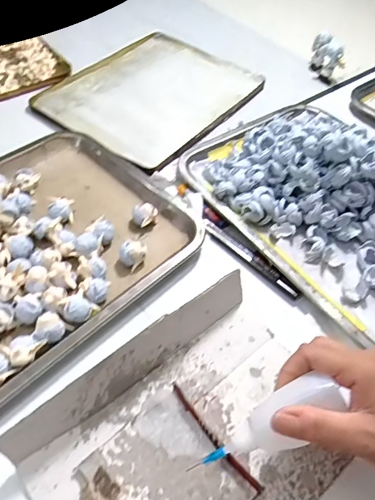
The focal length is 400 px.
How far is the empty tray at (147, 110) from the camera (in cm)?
61.1
